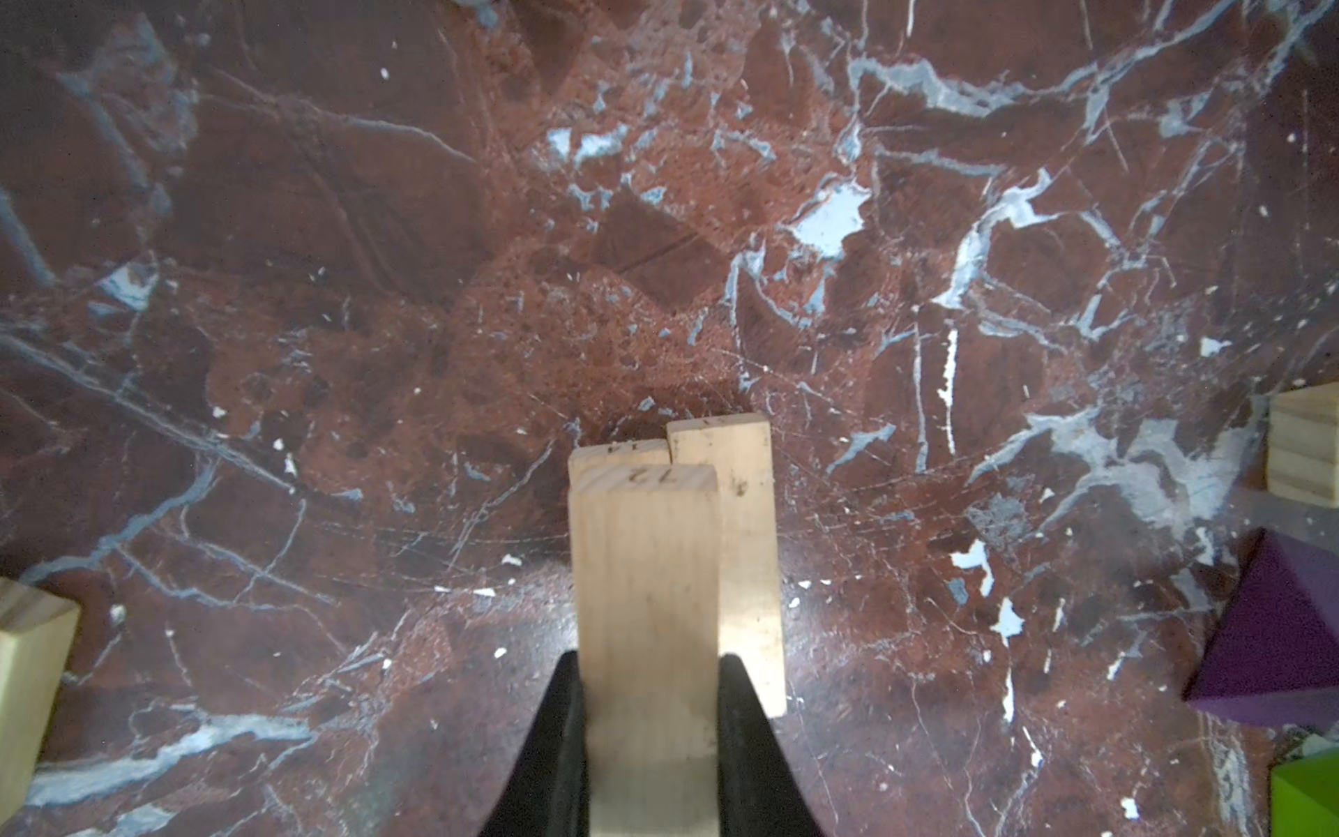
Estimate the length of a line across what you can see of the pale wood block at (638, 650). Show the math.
True size ≈ 2.4 cm
Edge pixels: (579, 650), (716, 650)
Apparent size = 716 - 579 = 137 px
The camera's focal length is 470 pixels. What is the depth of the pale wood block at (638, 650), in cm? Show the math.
Depth = focal length * true size / apparent size = 470 * 2.4 / 137 = 8.2 cm
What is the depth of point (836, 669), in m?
0.14
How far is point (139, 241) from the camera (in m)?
0.11
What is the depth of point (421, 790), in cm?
13.6
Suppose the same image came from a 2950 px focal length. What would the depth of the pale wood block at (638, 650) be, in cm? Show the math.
Depth = focal length * true size / apparent size = 2950 * 2.4 / 137 = 51.7 cm
